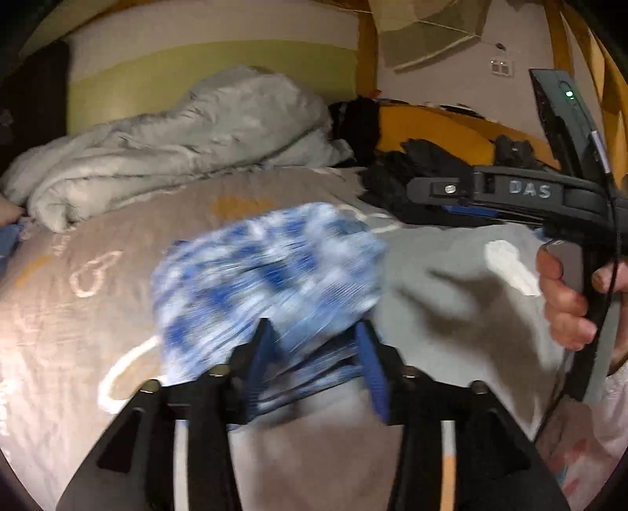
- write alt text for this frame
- A gripper's black and blue jaws near a crumpled blue and white cloth on a bed, with a hand holding another black device at the right.
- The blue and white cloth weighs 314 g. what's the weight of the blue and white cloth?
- 314 g
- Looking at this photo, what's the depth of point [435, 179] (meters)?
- 0.14 metres
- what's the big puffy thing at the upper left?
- a grey comforter
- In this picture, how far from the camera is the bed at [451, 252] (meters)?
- 0.32 metres
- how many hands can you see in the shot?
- one
